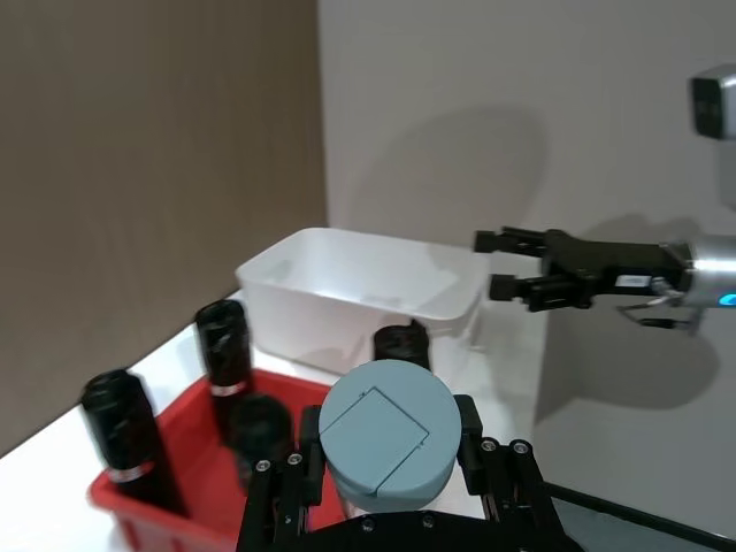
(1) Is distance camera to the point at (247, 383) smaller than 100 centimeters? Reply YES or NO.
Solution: YES.
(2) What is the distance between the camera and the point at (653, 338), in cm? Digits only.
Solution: 85.2
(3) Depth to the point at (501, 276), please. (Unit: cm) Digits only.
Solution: 32.3
